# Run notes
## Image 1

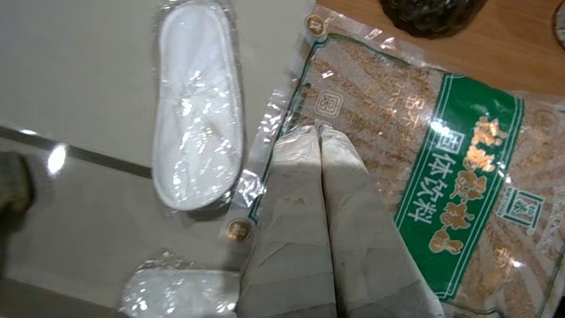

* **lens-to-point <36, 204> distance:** 0.684 m
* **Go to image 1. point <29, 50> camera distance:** 0.522 m
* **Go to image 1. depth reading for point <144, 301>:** 0.628 m
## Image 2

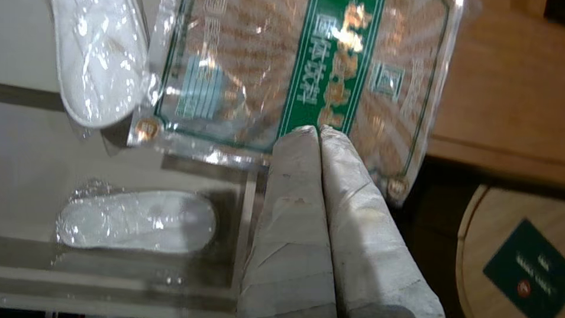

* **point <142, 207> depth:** 0.680 m
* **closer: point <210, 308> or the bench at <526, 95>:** The bench at <526, 95>
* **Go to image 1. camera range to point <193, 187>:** 0.446 m
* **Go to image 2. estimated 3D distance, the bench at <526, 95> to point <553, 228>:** 0.405 m
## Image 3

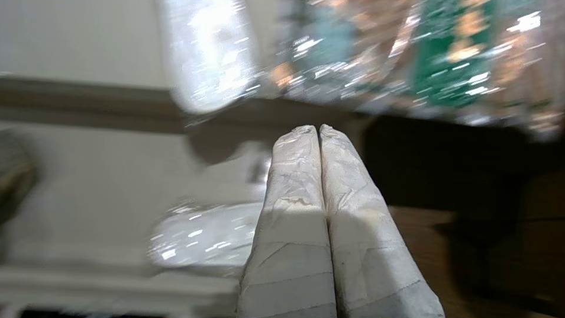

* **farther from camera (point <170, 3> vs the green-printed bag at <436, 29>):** Point <170, 3>
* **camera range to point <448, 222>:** 1.037 m
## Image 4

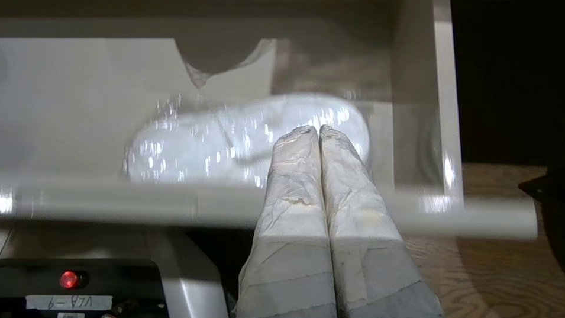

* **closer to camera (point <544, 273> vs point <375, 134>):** Point <375, 134>
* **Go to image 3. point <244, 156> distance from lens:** 0.689 m
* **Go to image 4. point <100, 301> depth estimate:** 0.529 m
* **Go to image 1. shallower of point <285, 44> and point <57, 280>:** Point <285, 44>
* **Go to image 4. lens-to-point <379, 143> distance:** 0.422 m
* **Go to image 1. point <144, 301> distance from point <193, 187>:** 0.299 m
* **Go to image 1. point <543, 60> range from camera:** 0.373 m
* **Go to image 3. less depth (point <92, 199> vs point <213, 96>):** Point <213, 96>
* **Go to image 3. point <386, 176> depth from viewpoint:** 1.060 m
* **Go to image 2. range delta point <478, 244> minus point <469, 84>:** 0.261 m
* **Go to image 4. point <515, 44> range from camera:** 0.842 m
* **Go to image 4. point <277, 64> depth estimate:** 0.454 m
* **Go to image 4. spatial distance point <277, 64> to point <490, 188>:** 0.550 m
